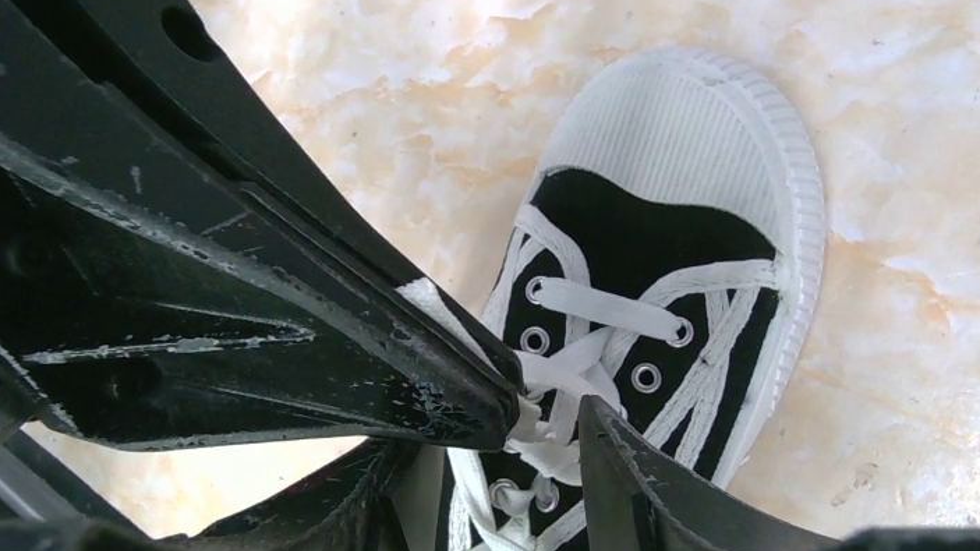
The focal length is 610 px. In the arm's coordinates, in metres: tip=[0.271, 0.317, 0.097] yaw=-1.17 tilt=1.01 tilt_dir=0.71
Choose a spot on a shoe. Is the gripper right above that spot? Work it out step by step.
Shoe: at (651, 304)
Going straight down, the gripper lands at: (605, 395)
Gap right in the image ~ 0.027 m
Gap up in the image ~ 0.029 m
Image right, in the arm's axes = (cos(yaw), sin(yaw)) = (cos(-1.17), sin(-1.17)) = (0.390, -0.921)
Image up, in the arm's axes = (-sin(yaw), cos(yaw)) = (0.921, 0.390)
Move = gap right * image right + gap up * image up = 0.027 * (0.390, -0.921) + 0.029 * (0.921, 0.390) = (0.037, -0.014) m
Goal = tip + move = (0.271, 0.317) + (0.037, -0.014) = (0.308, 0.303) m
Distance to move = sqrt(0.037**2 + (-0.014)**2) = 0.040 m
Lined up (within 0.02 m)? 0.040 >= 0.02, so no
